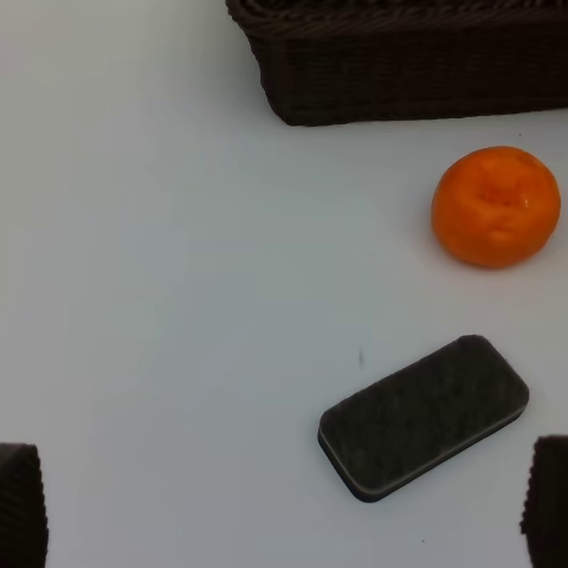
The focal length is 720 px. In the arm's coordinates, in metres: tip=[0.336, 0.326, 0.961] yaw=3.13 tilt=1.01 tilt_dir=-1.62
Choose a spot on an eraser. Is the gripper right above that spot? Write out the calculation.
Eraser: at (425, 413)
Spot straight below the gripper: below the picture
Offset right in the picture ≈ 0.096 m
Offset up in the picture ≈ 0.113 m
Picture right, in the arm's axes = (cos(yaw), sin(yaw)) = (cos(3.13), sin(3.13)) = (-1.000, 0.012)
Picture up, in the arm's axes = (-sin(yaw), cos(yaw)) = (-0.012, -1.000)
Move = offset right * picture right + offset up * picture up = 0.096 * (-1.000, 0.012) + 0.113 * (-0.012, -1.000) = (-0.097, -0.112) m
Goal = tip + move = (0.336, 0.326) + (-0.097, -0.112) = (0.239, 0.214) m
Distance to move = sqrt((-0.097)^2 + (-0.112)^2) = 0.148 m
Lined up (within 0.02 m)? 0.148 >= 0.02, so no
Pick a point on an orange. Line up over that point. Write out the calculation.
Orange: at (496, 206)
Spot straight below the gripper: below the picture
Offset right in the picture ≈ 0.145 m
Offset up in the picture ≈ 0.230 m
Picture right, in the arm's axes = (cos(yaw), sin(yaw)) = (cos(3.13), sin(3.13)) = (-1.000, 0.012)
Picture up, in the arm's axes = (-sin(yaw), cos(yaw)) = (-0.012, -1.000)
Move = offset right * picture right + offset up * picture up = 0.145 * (-1.000, 0.012) + 0.230 * (-0.012, -1.000) = (-0.148, -0.228) m
Goal = tip + move = (0.336, 0.326) + (-0.148, -0.228) = (0.188, 0.098) m
Distance to move = sqrt((-0.148)^2 + (-0.228)^2) = 0.272 m
Already lined up (within 0.02 m)? 0.272 >= 0.02, so no
